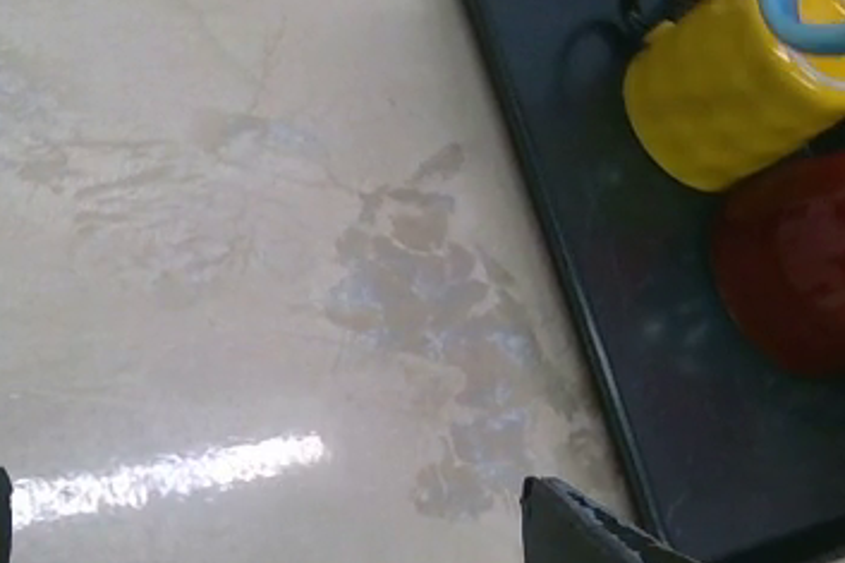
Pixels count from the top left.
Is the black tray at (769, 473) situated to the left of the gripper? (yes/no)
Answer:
No.
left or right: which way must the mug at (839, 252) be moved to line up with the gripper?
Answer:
Left.
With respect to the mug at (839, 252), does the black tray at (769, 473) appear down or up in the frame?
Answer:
Down.
